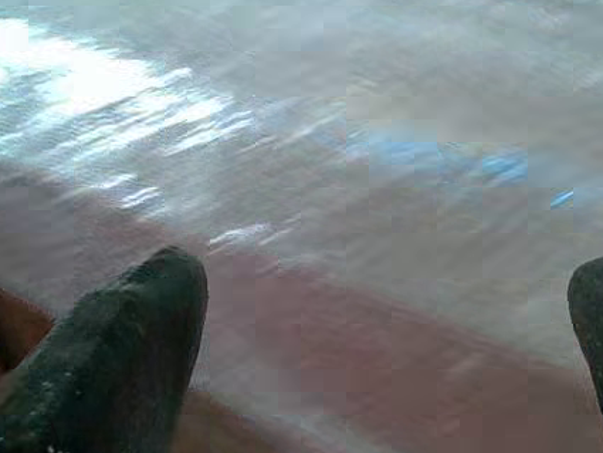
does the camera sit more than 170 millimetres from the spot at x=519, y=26 yes
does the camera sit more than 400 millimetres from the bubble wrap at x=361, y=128 no
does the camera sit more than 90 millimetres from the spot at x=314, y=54 yes
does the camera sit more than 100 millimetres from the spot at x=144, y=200 yes
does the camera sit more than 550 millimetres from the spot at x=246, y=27 no
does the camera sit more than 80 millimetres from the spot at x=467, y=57 yes
